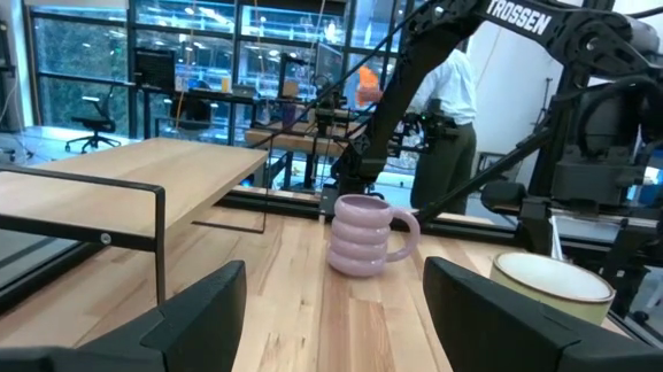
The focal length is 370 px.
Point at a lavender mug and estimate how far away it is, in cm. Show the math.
Location: (357, 256)
Edge pixels: (366, 276), (381, 201)
Apparent size = sqrt((381 - 366)**2 + (276 - 201)**2) = 76 px
True size ~ 11.5 cm
Depth = focal length * true size / apparent size = 370 * 11.5 / 76 = 56.0 cm
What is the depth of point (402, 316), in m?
0.46
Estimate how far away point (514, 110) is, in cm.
399.5
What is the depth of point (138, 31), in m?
3.96
